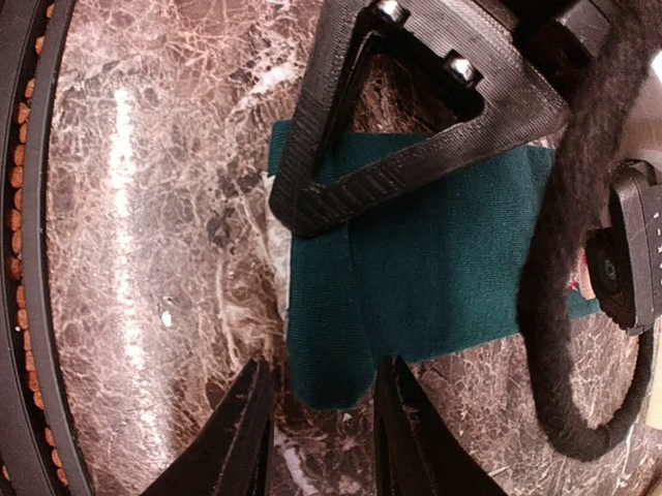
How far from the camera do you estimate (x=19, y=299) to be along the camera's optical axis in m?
0.093

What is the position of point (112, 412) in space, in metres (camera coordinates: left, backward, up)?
(0.070, -0.097, -0.055)

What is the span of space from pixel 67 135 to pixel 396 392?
12.6 cm

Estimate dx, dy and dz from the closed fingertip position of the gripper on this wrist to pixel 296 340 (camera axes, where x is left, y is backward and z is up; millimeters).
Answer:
(8, -23, 3)

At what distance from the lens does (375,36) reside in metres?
0.085

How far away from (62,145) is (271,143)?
0.245ft

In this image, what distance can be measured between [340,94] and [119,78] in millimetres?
82

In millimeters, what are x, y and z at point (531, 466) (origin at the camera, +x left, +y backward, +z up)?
(-113, -143, -117)

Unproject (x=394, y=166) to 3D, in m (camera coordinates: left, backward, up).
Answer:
(-0.018, -0.084, 0.020)

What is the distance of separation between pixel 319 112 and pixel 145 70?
0.233ft

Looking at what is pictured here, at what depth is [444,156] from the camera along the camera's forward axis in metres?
0.078

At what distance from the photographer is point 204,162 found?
0.359 feet

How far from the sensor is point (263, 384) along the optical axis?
71 millimetres

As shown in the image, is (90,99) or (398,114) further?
(398,114)

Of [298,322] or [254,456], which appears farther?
[298,322]

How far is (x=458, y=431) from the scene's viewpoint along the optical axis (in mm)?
130

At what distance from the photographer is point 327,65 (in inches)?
3.11

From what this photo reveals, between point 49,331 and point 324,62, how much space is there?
0.388ft

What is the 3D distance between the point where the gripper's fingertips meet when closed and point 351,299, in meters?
0.032

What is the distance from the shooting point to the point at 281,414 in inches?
4.41

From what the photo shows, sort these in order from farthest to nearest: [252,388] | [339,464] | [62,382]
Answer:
[339,464], [62,382], [252,388]

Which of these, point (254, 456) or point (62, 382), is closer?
point (254, 456)

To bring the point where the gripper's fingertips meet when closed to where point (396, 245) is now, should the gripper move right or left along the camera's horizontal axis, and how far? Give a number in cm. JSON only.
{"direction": "right", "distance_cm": 2.5}

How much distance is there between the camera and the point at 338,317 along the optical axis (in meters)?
0.105

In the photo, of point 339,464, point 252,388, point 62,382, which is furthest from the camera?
point 339,464

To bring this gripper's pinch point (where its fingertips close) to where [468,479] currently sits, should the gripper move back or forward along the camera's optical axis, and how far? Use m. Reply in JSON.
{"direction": "back", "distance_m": 0.041}

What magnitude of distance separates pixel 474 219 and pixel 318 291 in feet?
0.232
